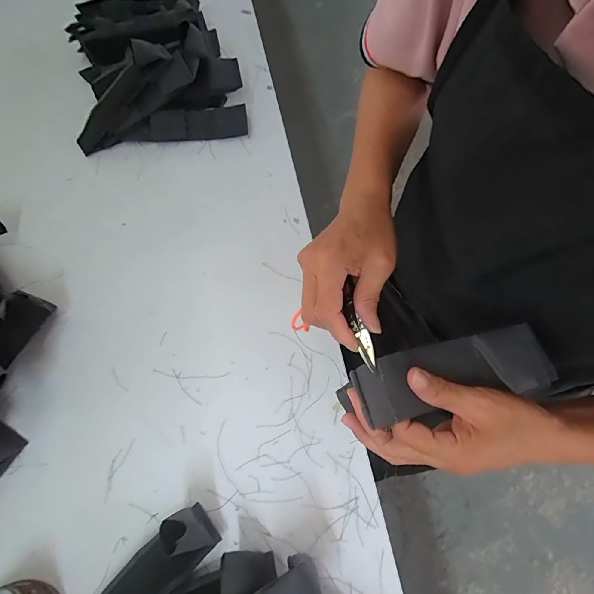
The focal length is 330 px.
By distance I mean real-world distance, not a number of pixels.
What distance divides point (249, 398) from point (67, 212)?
393 millimetres

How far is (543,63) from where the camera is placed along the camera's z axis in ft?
0.56

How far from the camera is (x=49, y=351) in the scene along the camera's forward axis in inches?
16.41

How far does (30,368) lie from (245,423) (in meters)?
0.28

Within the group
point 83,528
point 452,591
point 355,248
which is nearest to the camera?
point 355,248

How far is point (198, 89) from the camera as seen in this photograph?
504 mm

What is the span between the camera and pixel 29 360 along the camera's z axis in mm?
414

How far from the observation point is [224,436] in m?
0.37

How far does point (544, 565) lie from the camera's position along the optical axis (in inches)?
37.34

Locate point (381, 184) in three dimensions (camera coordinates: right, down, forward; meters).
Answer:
(0.067, -0.090, 0.263)

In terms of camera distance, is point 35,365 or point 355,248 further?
point 35,365

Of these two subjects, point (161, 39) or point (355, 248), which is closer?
point (355, 248)

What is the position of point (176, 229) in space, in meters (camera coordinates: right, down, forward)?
(-0.174, -0.098, 0.479)

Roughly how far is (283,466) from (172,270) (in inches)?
11.15

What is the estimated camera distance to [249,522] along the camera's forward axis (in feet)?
1.11

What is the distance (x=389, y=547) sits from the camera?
1.063ft

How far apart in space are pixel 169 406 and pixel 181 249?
0.21 meters

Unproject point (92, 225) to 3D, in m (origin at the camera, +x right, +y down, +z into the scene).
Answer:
(-0.296, -0.104, 0.478)

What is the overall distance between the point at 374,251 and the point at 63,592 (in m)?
0.44

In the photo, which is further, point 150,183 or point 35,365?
point 150,183

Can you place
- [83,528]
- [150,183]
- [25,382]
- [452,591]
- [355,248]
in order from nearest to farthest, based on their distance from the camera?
[355,248] < [83,528] < [25,382] < [150,183] < [452,591]

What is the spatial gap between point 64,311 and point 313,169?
118.1cm

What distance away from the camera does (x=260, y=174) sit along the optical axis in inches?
19.57
